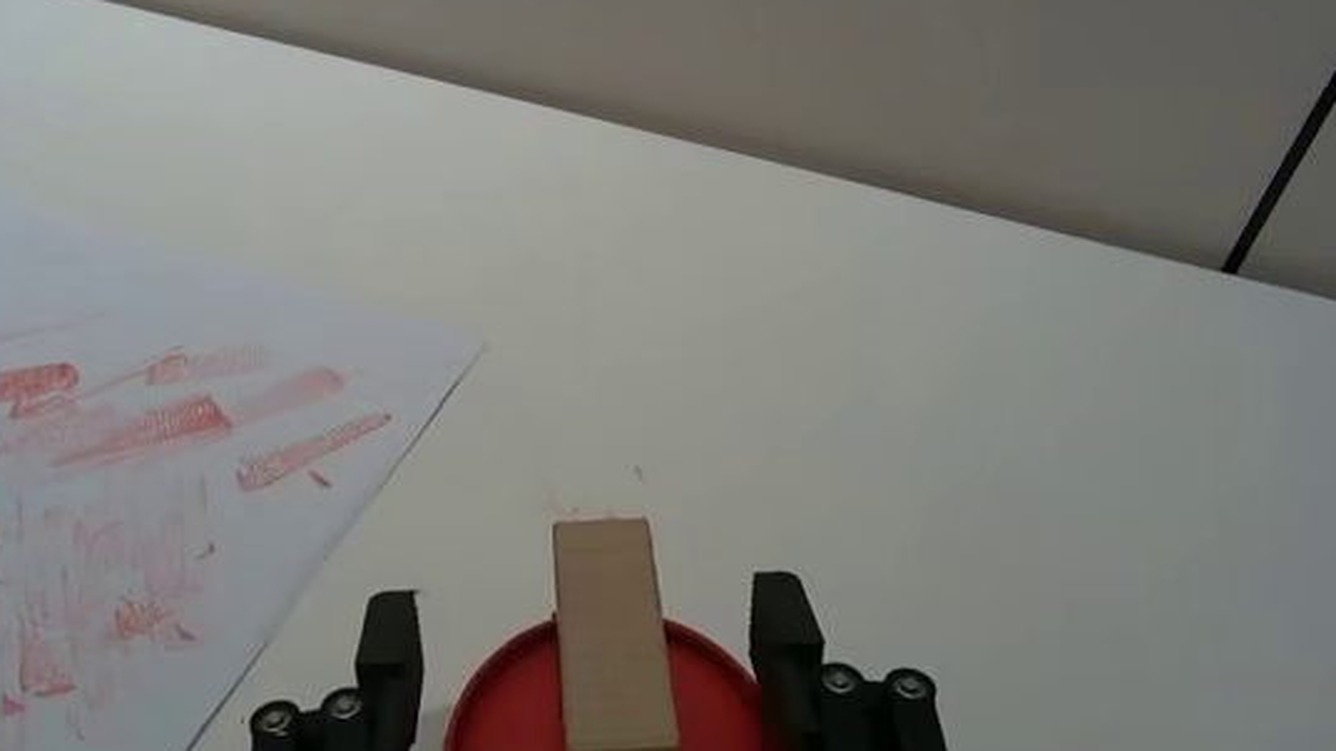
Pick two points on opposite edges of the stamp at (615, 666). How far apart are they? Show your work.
Real size: about 1.6 cm
Endpoints: (560, 672), (667, 662)
Size in pixels = sqrt((667 - 560)^2 + (672 - 662)^2) = 107 px
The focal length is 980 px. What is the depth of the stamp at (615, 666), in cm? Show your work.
Distance from the camera = focal length * real size / size in pixels = 980 * 1.6 / 107 = 14.7 cm
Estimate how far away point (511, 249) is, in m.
0.313
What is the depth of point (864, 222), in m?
0.327
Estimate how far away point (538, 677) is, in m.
0.180
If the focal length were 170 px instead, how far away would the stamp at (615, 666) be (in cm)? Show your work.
Distance from the camera = focal length * real size / size in pixels = 170 * 1.6 / 107 = 2.5 cm
